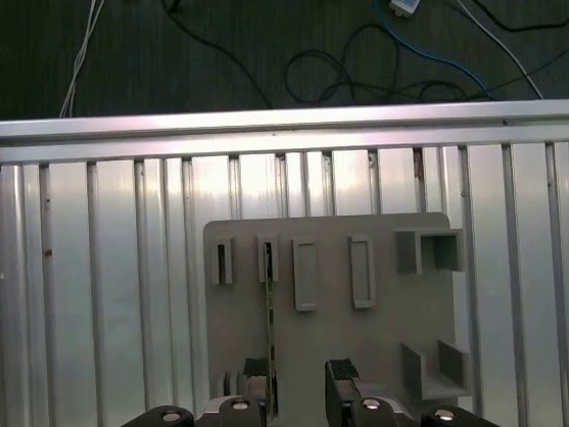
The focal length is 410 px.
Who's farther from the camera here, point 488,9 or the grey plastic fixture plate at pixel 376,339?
point 488,9
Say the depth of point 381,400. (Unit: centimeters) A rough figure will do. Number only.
12
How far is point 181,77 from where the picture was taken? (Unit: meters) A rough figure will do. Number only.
1.18
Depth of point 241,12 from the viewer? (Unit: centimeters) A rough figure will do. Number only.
120
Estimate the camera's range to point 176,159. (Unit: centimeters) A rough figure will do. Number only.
34
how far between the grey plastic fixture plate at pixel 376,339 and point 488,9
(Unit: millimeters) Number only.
1303
